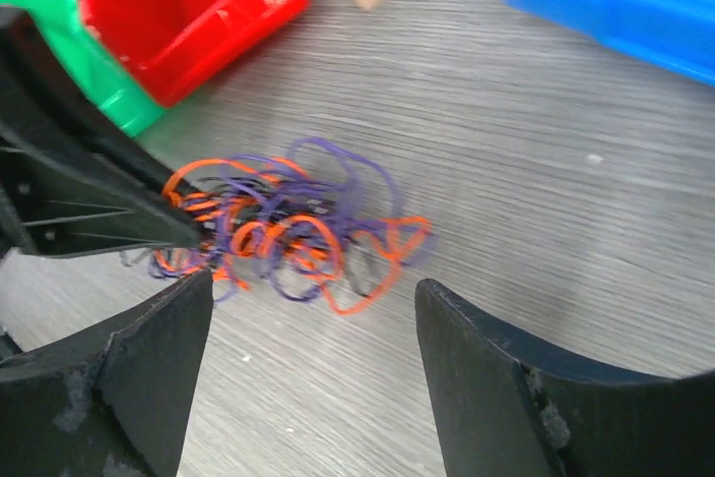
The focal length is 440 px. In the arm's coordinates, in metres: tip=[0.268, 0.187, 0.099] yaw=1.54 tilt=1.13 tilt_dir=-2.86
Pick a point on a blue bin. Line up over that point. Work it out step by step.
Blue bin: at (674, 26)
Going straight down, the gripper lands at: (405, 291)
Offset right in the image ≈ 0.109 m
Offset up in the image ≈ 0.076 m
Image right, in the arm's axes = (cos(yaw), sin(yaw)) = (cos(1.54), sin(1.54)) = (0.031, 1.000)
Image up, in the arm's axes = (-sin(yaw), cos(yaw)) = (-1.000, 0.031)
Move = offset right * image right + offset up * image up = 0.109 * (0.031, 1.000) + 0.076 * (-1.000, 0.031) = (-0.073, 0.111) m
Goal = tip + move = (0.268, 0.187) + (-0.073, 0.111) = (0.195, 0.298) m
Distance to move = sqrt((-0.073)^2 + 0.111^2) = 0.133 m
Lined up before the move (within 0.02 m)? 0.133 >= 0.02, so no
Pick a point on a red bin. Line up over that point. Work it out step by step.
Red bin: at (193, 35)
Going straight down, the gripper lands at: (405, 291)
Offset right in the image ≈ -0.108 m
Offset up in the image ≈ 0.149 m
Image right, in the arm's axes = (cos(yaw), sin(yaw)) = (cos(1.54), sin(1.54)) = (0.031, 1.000)
Image up, in the arm's axes = (-sin(yaw), cos(yaw)) = (-1.000, 0.031)
Move = offset right * image right + offset up * image up = -0.108 * (0.031, 1.000) + 0.149 * (-1.000, 0.031) = (-0.152, -0.103) m
Goal = tip + move = (0.268, 0.187) + (-0.152, -0.103) = (0.116, 0.084) m
Distance to move = sqrt((-0.152)^2 + (-0.103)^2) = 0.184 m
Lined up before the move (within 0.02 m)? 0.184 >= 0.02, so no
